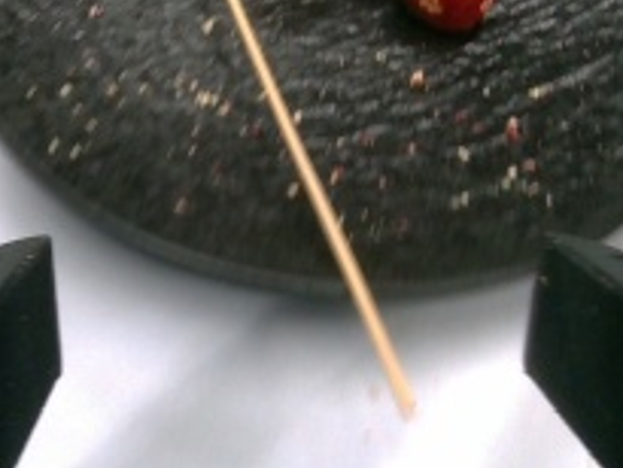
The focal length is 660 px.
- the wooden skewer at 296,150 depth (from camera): 6.7 inches
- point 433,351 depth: 6.3 inches
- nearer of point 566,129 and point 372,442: Point 372,442
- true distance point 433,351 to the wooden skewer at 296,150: 2.3 inches
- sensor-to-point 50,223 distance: 6.4 inches
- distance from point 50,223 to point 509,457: 4.8 inches
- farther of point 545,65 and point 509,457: Point 545,65
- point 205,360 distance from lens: 5.9 inches
